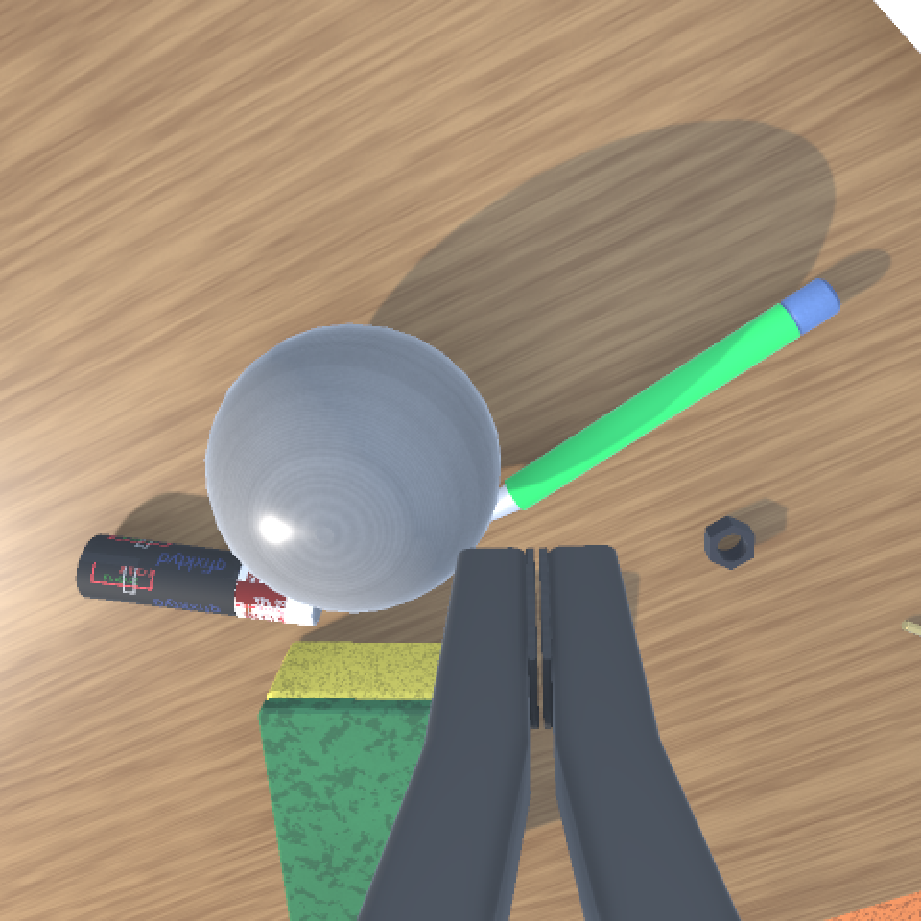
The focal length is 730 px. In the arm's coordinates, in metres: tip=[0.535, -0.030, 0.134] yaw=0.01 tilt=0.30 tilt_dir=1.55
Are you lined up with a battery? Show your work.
Battery: pixel (181, 580)
Where the gripper would land: (528, 391)
Error right in the picture: about -0.098 m
Error up in the picture: about -0.045 m
Picture right, in the arm's axes = (cos(yaw), sin(yaw)) = (cos(0.01), sin(0.01)) = (1.000, 0.010)
Picture up, in the arm's axes = (-sin(yaw), cos(yaw)) = (-0.010, 1.000)
Move = error right * picture right + error up * picture up = -0.098 * (1.000, 0.010) + (-0.045) * (-0.010, 1.000) = (-0.098, -0.046) m
New position = tip + move = (0.535, -0.030) + (-0.098, -0.046) = (0.437, -0.076) m
Distance to move = sqrt((-0.098)^2 + (-0.046)^2) = 0.108 m
Lined up (within 0.02 m)? 0.108 >= 0.02, so no
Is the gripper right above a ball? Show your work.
Ball: pixel (352, 467)
Where the gripper would land: (528, 391)
Error right in the picture: about -0.035 m
Error up in the picture: about 0.006 m, after correcting for the viewing angle (in raw pixels, the point is below the landing spot)
Picture right, in the arm's axes = (cos(yaw), sin(yaw)) = (cos(0.01), sin(0.01)) = (1.000, 0.010)
Picture up, in the arm's axes = (-sin(yaw), cos(yaw)) = (-0.010, 1.000)
Move = error right * picture right + error up * picture up = -0.035 * (1.000, 0.010) + 0.006 * (-0.010, 1.000) = (-0.035, 0.006) m
New position = tip + move = (0.535, -0.030) + (-0.035, 0.006) = (0.500, -0.024) m
Distance to move = sqrt((-0.035)^2 + 0.006^2) = 0.036 m
Lined up (within 0.02 m)? 0.036 >= 0.02, so no
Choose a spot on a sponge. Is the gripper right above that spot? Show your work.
Sponge: pixel (342, 764)
Where the gripper would land: (528, 391)
Error right in the picture: about -0.057 m
Error up in the picture: about -0.097 m
Picture right, in the arm's axes = (cos(yaw), sin(yaw)) = (cos(0.01), sin(0.01)) = (1.000, 0.010)
Picture up, in the arm's axes = (-sin(yaw), cos(yaw)) = (-0.010, 1.000)
Move = error right * picture right + error up * picture up = -0.057 * (1.000, 0.010) + (-0.097) * (-0.010, 1.000) = (-0.056, -0.098) m
New position = tip + move = (0.535, -0.030) + (-0.056, -0.098) = (0.479, -0.128) m
Distance to move = sqrt((-0.056)^2 + (-0.098)^2) = 0.113 m
Lined up (within 0.02 m)? 0.113 >= 0.02, so no
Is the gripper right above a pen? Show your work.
Pen: pixel (670, 396)
Where the gripper would land: (528, 391)
Error right in the picture: about 0.036 m
Error up in the picture: about 0.001 m
Picture right, in the arm's axes = (cos(yaw), sin(yaw)) = (cos(0.01), sin(0.01)) = (1.000, 0.010)
Picture up, in the arm's axes = (-sin(yaw), cos(yaw)) = (-0.010, 1.000)
Move = error right * picture right + error up * picture up = 0.036 * (1.000, 0.010) + 0.001 * (-0.010, 1.000) = (0.036, 0.001) m
New position = tip + move = (0.535, -0.030) + (0.036, 0.001) = (0.571, -0.029) m
Distance to move = sqrt(0.036^2 + 0.001^2) = 0.036 m
Lined up (within 0.02 m)? 0.036 >= 0.02, so no
